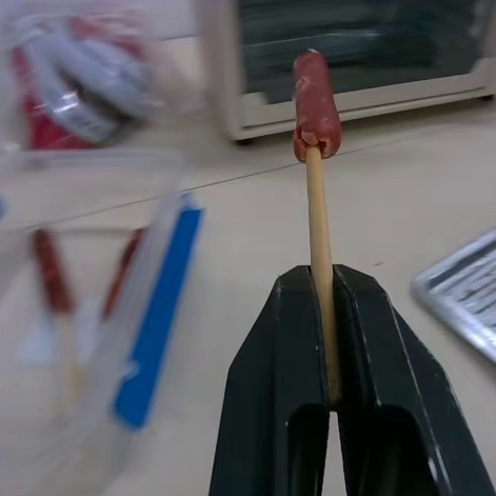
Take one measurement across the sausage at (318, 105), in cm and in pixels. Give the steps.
Actual size ~ 1.3 cm
Opposite edges: (296, 105), (335, 106)
Apparent size = sqrt((335 - 296)**2 + (106 - 105)**2) = 39 px
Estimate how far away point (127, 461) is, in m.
0.19
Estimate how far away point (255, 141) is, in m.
0.40
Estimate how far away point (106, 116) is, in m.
0.37
